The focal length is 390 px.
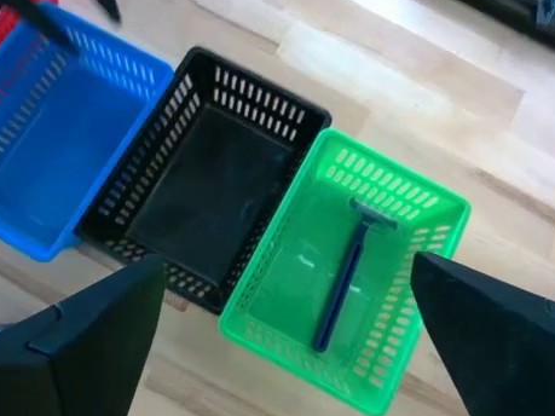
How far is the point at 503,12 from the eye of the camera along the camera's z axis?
0.36 metres

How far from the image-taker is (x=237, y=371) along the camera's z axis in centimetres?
28.5

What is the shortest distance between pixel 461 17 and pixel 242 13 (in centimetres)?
20.2

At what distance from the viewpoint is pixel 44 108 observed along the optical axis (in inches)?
12.15

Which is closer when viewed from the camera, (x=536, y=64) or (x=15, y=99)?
(x=15, y=99)

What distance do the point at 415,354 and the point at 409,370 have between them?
12mm

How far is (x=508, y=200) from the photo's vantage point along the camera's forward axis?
1.100ft

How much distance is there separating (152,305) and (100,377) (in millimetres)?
26

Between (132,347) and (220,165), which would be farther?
(220,165)

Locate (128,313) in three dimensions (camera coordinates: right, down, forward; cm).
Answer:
(-3.1, 2.2, 8.1)

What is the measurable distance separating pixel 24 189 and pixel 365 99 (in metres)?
0.29

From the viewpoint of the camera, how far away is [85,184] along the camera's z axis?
301 millimetres

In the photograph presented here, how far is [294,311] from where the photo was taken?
296mm

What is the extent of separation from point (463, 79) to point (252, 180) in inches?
8.34

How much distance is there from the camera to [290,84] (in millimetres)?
338

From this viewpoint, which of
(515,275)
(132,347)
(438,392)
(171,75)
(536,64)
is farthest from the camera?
(536,64)

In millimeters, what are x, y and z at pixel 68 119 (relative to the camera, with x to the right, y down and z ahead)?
(-168, -71, 309)

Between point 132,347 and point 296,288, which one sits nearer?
point 132,347

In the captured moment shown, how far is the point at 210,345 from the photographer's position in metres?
0.29

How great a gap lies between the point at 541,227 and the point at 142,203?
1.063 ft

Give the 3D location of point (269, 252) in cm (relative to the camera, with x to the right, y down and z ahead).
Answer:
(-0.6, 3.0, 27.1)

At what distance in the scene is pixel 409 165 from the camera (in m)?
0.33

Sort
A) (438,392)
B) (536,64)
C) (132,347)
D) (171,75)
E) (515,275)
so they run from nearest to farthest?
1. (132,347)
2. (171,75)
3. (438,392)
4. (515,275)
5. (536,64)
